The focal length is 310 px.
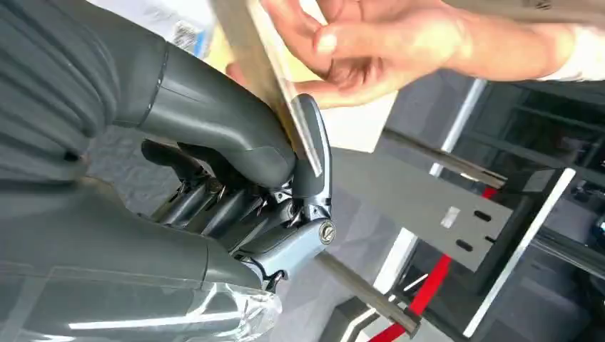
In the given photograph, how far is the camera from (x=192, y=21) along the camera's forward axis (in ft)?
0.838

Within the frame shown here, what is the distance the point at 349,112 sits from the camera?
497 millimetres
